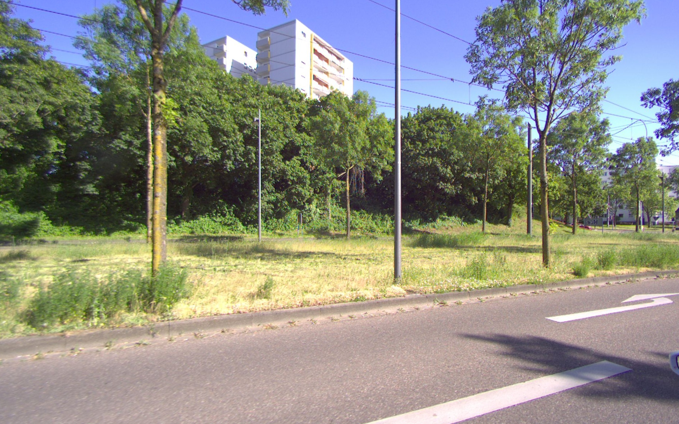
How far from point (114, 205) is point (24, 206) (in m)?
4.86

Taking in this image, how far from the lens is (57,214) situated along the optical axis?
21899mm

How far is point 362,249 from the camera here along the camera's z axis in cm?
1295

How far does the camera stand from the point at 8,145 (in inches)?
998

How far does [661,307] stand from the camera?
5.86 meters

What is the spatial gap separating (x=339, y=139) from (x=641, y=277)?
13799 mm

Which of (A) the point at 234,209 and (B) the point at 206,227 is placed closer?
(B) the point at 206,227

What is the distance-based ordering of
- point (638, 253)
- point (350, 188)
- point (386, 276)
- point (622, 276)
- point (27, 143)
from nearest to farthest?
point (386, 276)
point (622, 276)
point (638, 253)
point (27, 143)
point (350, 188)

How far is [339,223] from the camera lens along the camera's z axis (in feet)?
103

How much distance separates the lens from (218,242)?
14.0m

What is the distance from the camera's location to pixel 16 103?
19315mm

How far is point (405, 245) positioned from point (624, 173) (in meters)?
31.8

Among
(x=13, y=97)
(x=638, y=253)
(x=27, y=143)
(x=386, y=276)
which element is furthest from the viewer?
(x=27, y=143)

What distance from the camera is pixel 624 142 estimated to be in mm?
31940

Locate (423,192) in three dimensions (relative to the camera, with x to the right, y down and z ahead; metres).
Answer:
(10.15, -2.30, 43.05)

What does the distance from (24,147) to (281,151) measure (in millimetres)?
18485

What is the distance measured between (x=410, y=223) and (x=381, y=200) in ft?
18.0

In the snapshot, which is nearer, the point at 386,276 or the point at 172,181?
the point at 386,276

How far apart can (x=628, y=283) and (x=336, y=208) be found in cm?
2708

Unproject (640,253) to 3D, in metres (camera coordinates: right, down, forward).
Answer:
(8.74, 1.16, 10.27)

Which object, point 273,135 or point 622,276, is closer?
point 622,276

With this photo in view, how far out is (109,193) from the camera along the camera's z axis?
2519cm

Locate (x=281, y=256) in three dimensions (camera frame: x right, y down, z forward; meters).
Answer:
(-1.73, 1.29, 10.61)
